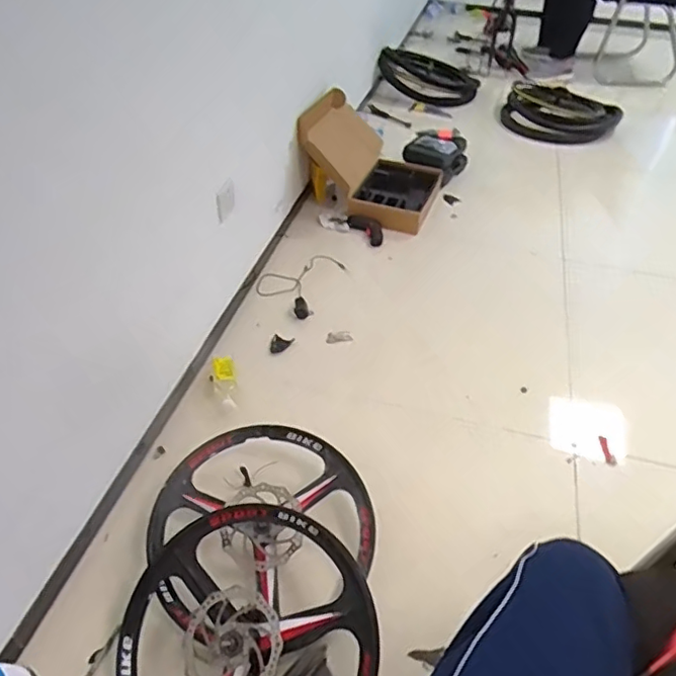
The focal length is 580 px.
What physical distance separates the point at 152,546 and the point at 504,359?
99.5 centimetres

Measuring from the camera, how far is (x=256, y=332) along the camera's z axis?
1.595m

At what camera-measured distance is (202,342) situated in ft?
5.060

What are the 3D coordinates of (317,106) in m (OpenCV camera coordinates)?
(-0.073, -0.816, 2.052)

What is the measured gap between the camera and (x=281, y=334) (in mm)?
1617

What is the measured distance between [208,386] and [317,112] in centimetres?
113.3

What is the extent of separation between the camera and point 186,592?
98.5 centimetres

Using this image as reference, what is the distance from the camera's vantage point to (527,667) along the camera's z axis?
1.662 ft

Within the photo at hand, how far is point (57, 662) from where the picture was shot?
95.6 centimetres

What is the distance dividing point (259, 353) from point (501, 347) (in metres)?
0.661

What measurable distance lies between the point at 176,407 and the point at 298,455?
32.1 centimetres

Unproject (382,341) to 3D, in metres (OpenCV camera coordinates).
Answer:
(0.121, 0.010, 1.602)

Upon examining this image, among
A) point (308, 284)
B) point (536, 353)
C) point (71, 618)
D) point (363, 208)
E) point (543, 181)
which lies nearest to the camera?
point (71, 618)

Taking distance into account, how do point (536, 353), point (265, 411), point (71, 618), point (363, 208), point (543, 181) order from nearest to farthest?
point (71, 618), point (265, 411), point (536, 353), point (363, 208), point (543, 181)

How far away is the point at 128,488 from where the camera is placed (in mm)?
1176

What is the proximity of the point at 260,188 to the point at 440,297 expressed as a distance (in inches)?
25.56

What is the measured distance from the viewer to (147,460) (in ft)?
4.082

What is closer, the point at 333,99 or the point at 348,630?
the point at 348,630

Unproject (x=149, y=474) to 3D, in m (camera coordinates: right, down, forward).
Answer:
(-0.400, 0.288, 1.232)

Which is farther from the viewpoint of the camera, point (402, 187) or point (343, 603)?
point (402, 187)

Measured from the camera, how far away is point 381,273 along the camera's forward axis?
6.032ft

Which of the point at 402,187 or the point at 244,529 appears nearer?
the point at 244,529

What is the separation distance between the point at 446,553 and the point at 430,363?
54.7 cm
